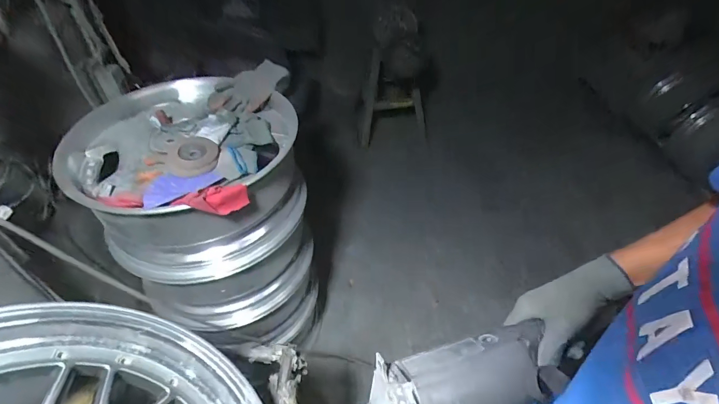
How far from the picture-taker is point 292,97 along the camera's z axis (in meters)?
1.874

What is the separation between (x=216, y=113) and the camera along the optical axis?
827 mm

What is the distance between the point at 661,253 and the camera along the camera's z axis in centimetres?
43.3

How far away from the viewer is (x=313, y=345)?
1.303 metres

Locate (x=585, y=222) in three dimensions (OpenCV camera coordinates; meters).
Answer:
(1.195, 0.111, 1.933)

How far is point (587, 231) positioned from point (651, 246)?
1756mm

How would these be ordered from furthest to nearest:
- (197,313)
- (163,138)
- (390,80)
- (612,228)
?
1. (612,228)
2. (390,80)
3. (197,313)
4. (163,138)

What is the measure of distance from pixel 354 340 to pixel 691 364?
123.0 centimetres

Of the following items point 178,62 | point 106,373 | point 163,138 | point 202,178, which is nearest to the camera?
point 106,373

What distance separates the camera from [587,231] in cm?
195.0

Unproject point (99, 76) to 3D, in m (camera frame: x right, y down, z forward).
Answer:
(-0.695, -0.334, 0.977)

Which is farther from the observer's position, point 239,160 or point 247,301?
point 247,301

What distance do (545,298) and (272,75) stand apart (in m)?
0.780

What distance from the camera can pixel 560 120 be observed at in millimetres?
1673

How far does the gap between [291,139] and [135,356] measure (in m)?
0.455

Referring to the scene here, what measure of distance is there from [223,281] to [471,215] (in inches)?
51.09

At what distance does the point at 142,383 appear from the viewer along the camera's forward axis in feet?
1.512

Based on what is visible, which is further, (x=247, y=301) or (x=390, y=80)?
(x=390, y=80)

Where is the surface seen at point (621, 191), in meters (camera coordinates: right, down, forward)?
(1.341, -0.054, 1.873)

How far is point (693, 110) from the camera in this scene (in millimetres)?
1653

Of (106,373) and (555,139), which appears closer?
(106,373)

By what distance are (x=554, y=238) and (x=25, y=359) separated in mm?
2090

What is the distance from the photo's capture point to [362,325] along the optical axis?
4.544 ft
